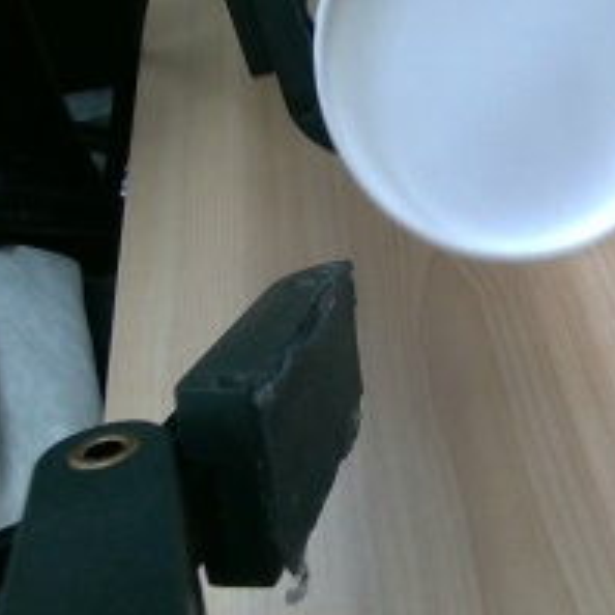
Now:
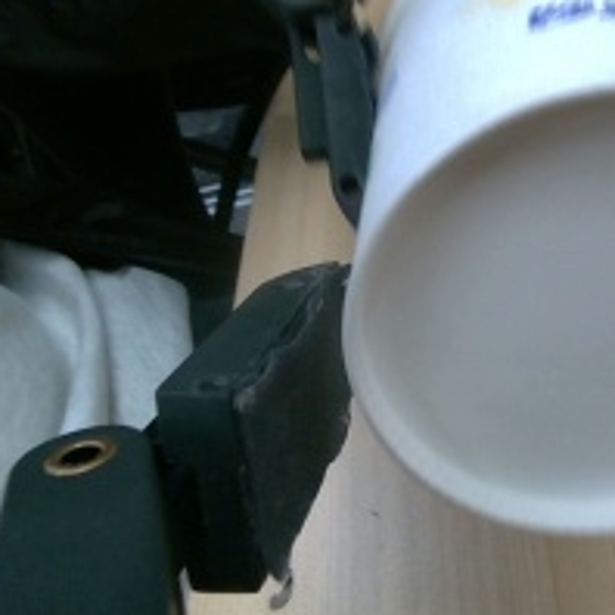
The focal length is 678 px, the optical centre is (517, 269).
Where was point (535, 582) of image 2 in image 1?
[450, 509]
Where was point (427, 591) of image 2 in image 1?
[342, 532]
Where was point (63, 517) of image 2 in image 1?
on the gripper
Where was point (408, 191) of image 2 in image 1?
moved
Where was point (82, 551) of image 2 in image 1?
on the gripper
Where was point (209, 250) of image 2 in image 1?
[102, 215]
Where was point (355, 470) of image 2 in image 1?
hidden
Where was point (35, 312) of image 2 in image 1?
out of view
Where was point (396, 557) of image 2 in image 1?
hidden
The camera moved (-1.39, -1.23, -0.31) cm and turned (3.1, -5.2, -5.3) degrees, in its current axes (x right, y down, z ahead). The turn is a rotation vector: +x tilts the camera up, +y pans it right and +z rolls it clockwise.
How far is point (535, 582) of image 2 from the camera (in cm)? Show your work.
Same point in image 1: (450, 509)
Lens distortion: small
Corrected for the turn = (450, 509) rotated by (-3.1, 5.2, 5.3) degrees = (487, 545)
Disparity in x = 487 - 535 = -48 px
Pixels from centre = 487 - 517 = -30 px
Depth = (focal length × move right - pixels from centre × move ahead) / disparity = (678 × (-1.39) - (-30) × (-0.31)) / (-48) = (-942.42 - 9.3) / (-48) = -951.72 / (-48) = 19.8 cm
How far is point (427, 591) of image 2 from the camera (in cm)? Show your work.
Same point in image 1: (342, 532)
Lens distortion: small
Corrected for the turn = (342, 532) rotated by (-3.1, 5.2, 5.3) degrees = (378, 554)
Disparity in x = 378 - 427 = -49 px
Pixels from centre = 378 - 517 = -139 px
Depth = (focal length × move right - pixels from centre × move ahead) / disparity = (678 × (-1.39) - (-139) × (-0.31)) / (-49) = (-942.42 - 43.09) / (-49) = -985.51 / (-49) = 20.1 cm
